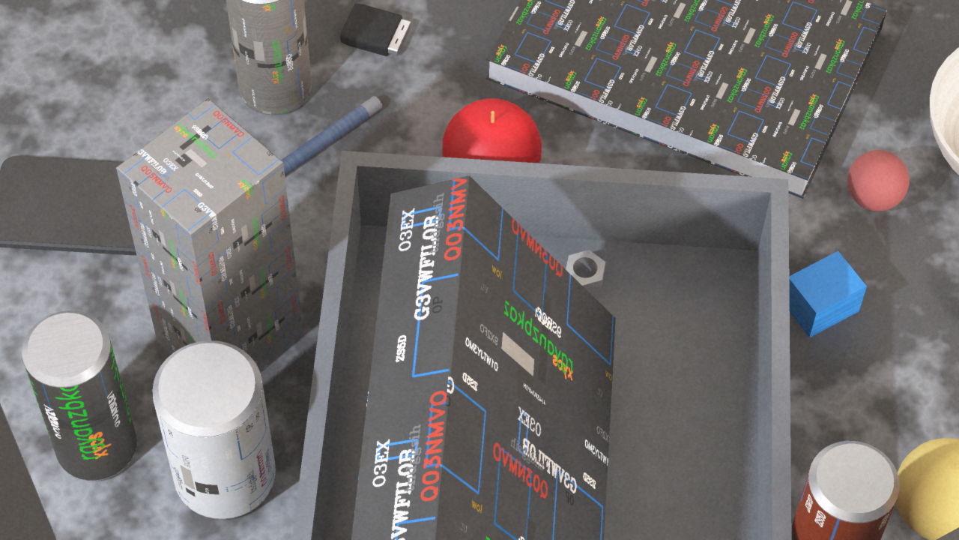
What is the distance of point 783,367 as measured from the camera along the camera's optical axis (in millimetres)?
1338

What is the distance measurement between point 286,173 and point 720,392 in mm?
344

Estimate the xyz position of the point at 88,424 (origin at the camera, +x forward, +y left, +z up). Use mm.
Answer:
(1305, 242, -95)

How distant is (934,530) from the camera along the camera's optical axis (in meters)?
1.319

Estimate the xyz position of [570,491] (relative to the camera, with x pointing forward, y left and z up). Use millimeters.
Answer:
(1286, -55, -135)

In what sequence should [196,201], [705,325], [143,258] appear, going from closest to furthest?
[196,201], [143,258], [705,325]

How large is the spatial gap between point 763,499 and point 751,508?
3.2 centimetres

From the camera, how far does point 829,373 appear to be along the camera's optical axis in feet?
4.665

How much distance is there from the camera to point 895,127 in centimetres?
153.1

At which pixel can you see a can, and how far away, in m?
(80, 394), 1.274 m

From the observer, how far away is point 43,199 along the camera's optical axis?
1480 mm

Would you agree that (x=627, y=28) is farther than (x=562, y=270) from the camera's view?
Yes

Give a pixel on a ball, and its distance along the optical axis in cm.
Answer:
(878, 180), 145.9 cm

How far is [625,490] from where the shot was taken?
53.96 inches

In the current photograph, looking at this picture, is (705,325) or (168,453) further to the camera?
(705,325)

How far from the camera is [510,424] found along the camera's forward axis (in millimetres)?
1234

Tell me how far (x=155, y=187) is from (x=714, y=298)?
1.349 ft

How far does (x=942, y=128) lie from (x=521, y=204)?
0.311 meters

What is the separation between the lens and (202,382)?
1.274 metres
